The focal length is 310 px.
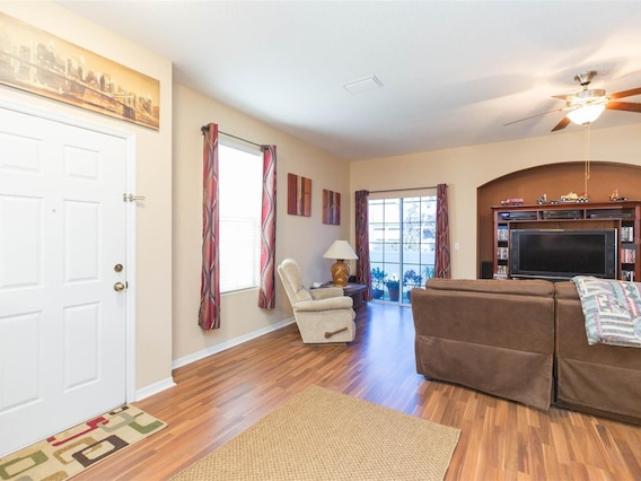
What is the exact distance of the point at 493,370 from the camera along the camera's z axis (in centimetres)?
250

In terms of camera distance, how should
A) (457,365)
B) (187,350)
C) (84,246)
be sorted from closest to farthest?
1. (84,246)
2. (457,365)
3. (187,350)

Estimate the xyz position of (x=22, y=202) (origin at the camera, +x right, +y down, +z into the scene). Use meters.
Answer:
(-1.86, -0.23, 1.84)

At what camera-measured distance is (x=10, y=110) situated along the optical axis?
5.86ft

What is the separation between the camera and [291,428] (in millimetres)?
2071

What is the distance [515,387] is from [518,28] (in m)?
2.71

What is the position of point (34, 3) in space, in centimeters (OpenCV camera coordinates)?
(-182, -150, 188)

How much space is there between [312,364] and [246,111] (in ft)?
10.0

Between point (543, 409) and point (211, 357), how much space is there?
302cm

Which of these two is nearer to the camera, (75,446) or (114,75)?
(75,446)

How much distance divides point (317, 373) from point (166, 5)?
10.4ft

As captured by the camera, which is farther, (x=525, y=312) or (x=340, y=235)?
(x=340, y=235)

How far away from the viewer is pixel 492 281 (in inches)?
102

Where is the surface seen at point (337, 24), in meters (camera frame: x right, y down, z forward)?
(0.12, -1.57, 2.22)

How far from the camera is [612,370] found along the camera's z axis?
2.16 meters

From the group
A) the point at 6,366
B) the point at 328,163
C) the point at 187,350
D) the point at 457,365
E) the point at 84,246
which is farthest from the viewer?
the point at 328,163

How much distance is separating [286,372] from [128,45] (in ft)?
10.3

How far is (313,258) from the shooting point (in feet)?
17.1

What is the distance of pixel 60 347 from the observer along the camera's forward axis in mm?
2004

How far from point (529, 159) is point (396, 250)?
2.59 m

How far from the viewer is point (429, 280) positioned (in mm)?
2788

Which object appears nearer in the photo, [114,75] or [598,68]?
[114,75]

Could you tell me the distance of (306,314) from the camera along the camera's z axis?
3684mm
